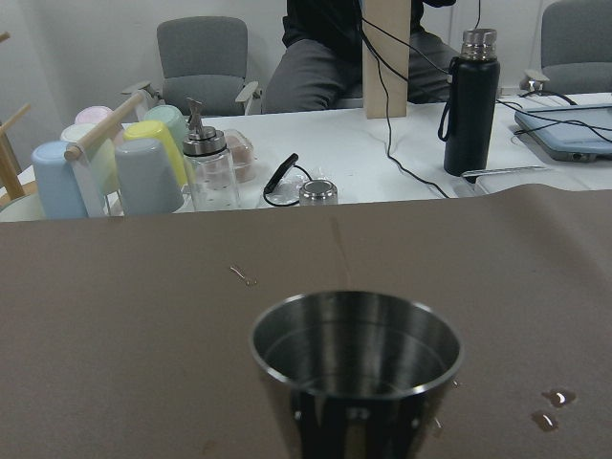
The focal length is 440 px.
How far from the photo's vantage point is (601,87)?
1.805 m

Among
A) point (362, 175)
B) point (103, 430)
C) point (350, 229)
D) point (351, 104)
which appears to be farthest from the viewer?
point (351, 104)

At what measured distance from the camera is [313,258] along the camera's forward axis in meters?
0.408

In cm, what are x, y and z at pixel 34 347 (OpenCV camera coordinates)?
(-20.5, 8.8, 33.5)

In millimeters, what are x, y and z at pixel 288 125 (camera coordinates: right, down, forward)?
(-42, -248, 1042)

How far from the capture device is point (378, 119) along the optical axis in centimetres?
104.0

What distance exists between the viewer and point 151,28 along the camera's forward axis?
80.94 inches

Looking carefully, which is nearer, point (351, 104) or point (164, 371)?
point (164, 371)

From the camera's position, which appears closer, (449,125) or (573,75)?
(449,125)

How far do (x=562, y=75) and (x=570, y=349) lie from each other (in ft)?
6.244

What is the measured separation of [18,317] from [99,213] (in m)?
0.198

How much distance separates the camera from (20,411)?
0.938ft

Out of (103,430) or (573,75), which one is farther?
(573,75)

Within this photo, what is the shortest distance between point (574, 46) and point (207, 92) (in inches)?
61.75

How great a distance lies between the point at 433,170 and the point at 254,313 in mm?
540

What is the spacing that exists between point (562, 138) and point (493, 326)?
0.622 m

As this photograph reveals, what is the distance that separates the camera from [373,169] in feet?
2.653

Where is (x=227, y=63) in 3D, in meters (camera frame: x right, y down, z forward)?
(-0.357, -0.758, 2.005)

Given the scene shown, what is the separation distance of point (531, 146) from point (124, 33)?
6.301 ft

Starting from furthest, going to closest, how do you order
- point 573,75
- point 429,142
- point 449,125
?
1. point 573,75
2. point 429,142
3. point 449,125

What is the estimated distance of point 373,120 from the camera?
3.393 feet

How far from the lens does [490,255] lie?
15.42 inches

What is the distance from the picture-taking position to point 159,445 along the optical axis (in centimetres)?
25.9
